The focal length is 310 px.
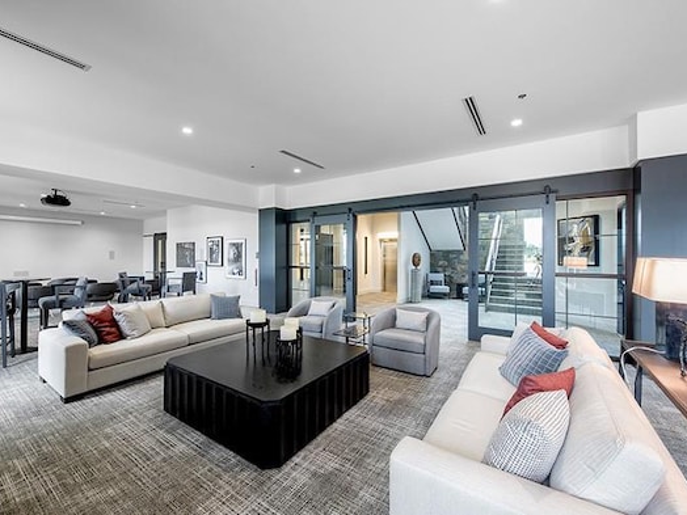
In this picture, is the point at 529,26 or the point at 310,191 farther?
the point at 310,191

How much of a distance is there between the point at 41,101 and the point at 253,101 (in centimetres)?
234

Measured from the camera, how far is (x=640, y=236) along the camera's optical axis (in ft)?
13.0

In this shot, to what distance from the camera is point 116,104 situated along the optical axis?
347 cm

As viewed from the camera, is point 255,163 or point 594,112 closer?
point 594,112

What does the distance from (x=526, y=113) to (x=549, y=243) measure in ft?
6.62

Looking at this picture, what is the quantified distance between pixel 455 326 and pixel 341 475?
16.2ft

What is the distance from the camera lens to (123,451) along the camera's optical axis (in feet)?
7.38

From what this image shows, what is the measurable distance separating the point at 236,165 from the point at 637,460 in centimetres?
618

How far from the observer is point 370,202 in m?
6.61

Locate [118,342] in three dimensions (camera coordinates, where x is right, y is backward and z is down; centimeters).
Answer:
(-255, -347, 96)

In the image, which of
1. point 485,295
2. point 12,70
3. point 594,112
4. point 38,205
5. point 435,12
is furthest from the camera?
point 38,205

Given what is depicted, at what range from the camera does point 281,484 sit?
1970 millimetres

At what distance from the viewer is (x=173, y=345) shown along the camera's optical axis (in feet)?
12.4

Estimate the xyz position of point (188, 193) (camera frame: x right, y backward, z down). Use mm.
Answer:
(-3050, -6040, -1259)

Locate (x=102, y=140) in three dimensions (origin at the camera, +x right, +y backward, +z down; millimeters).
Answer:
(-3571, -4535, -1730)

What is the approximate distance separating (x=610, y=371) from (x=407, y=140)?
385 centimetres

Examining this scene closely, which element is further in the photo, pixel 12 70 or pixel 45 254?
pixel 45 254

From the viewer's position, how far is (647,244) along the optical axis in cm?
388

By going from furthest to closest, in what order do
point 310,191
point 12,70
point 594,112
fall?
point 310,191 → point 594,112 → point 12,70

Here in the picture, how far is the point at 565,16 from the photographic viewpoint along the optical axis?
2.33 m

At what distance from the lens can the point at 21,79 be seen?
9.67 feet

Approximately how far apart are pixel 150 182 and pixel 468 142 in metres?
5.37
